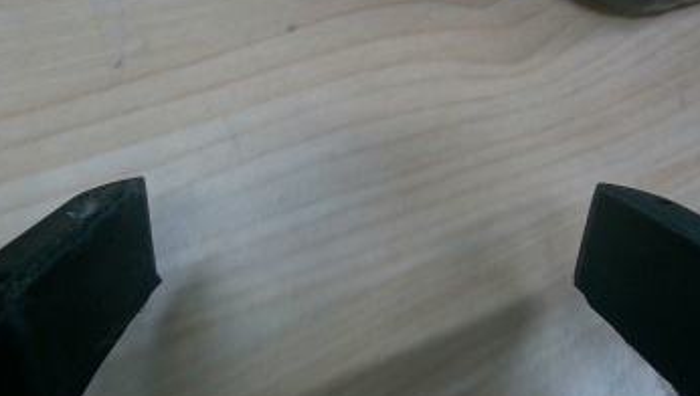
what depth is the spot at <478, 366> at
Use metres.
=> It's about 0.10 m away.
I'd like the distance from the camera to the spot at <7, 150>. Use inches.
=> Looks like 4 in.
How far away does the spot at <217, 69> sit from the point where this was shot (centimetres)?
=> Around 13 cm.
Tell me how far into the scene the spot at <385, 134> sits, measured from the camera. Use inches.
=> It's roughly 5 in from the lens.
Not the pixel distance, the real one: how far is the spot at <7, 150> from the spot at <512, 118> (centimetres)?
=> Around 14 cm.
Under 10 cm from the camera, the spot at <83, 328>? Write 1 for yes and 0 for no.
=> 1
